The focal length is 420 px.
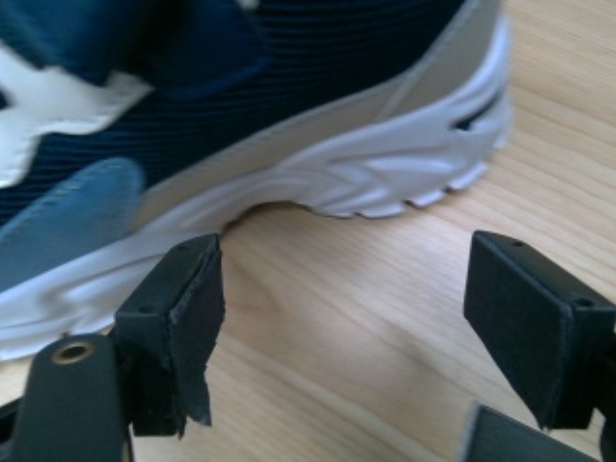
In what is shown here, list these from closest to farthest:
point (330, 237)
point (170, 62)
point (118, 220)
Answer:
1. point (170, 62)
2. point (118, 220)
3. point (330, 237)

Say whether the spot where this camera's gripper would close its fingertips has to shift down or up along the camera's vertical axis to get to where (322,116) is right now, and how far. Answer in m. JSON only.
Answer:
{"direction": "up", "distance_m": 0.029}

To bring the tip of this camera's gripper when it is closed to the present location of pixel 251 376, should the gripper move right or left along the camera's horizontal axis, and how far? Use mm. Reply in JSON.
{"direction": "left", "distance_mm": 26}

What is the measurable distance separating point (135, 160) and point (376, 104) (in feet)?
0.156

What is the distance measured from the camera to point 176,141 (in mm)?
70

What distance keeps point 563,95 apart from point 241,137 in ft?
0.493

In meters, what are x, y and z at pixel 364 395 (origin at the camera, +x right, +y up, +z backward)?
(0.016, -0.047, -0.119)

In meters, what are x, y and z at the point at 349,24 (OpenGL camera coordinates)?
(0.008, 0.040, -0.080)

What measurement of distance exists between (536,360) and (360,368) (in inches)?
2.26

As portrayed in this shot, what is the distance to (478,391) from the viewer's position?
11.9 centimetres

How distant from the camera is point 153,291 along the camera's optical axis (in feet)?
0.237

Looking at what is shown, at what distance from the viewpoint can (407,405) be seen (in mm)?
118

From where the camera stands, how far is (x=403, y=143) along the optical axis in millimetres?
97

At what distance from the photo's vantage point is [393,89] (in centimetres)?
8.3

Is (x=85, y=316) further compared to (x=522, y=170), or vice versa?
(x=522, y=170)

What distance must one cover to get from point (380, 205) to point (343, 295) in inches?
1.26

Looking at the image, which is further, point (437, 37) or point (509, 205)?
point (509, 205)

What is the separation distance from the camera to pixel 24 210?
0.085 metres

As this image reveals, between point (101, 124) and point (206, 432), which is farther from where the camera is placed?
point (206, 432)

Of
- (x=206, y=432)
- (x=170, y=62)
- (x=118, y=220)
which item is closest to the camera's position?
(x=170, y=62)

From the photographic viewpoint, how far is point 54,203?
0.085 metres

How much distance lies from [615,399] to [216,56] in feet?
0.284

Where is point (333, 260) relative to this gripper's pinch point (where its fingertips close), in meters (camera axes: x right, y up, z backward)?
(-0.001, -0.003, -0.024)

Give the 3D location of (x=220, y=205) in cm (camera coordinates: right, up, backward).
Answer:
(-2.0, 0.6, -9.6)

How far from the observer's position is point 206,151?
0.251 ft

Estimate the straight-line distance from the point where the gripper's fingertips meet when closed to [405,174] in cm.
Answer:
2.9

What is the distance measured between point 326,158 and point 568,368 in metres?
0.061
